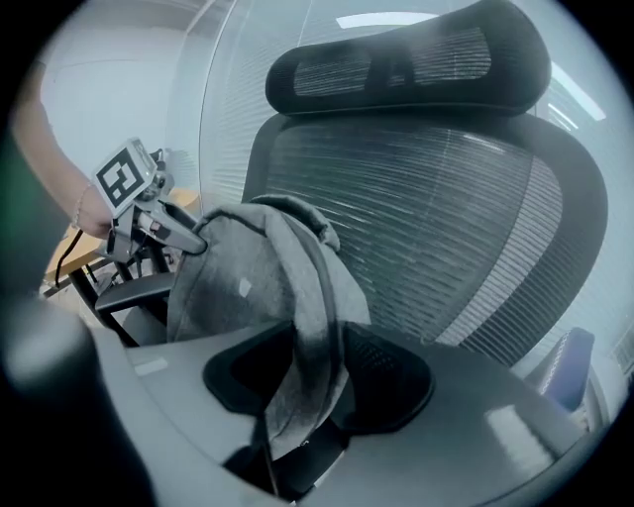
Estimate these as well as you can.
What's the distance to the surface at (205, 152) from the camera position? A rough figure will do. 20 in.
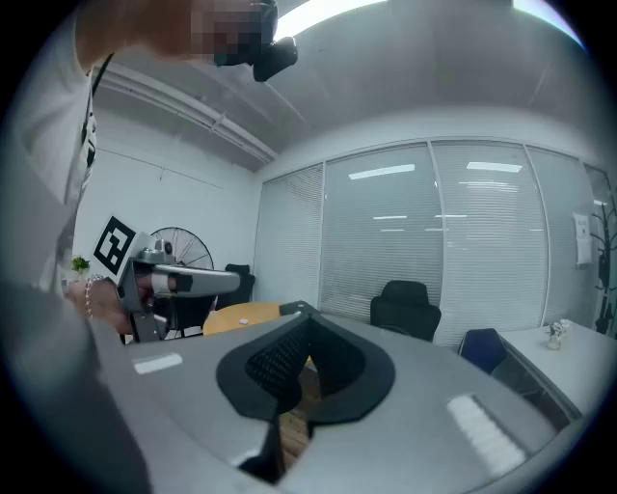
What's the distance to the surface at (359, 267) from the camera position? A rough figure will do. 48 in.
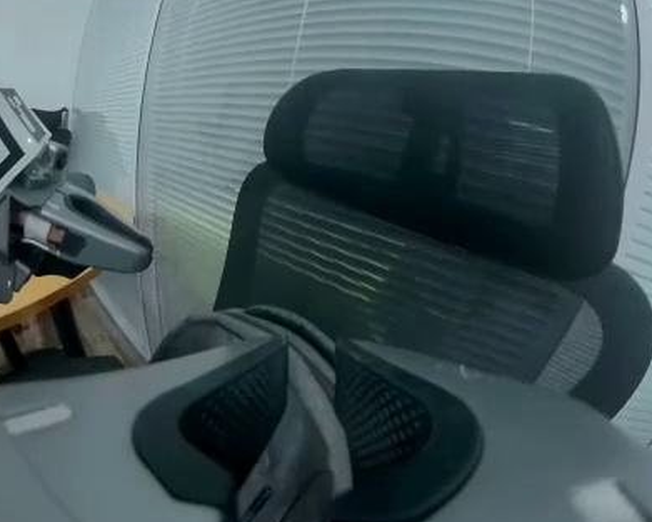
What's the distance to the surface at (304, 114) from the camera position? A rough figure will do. 10 in.
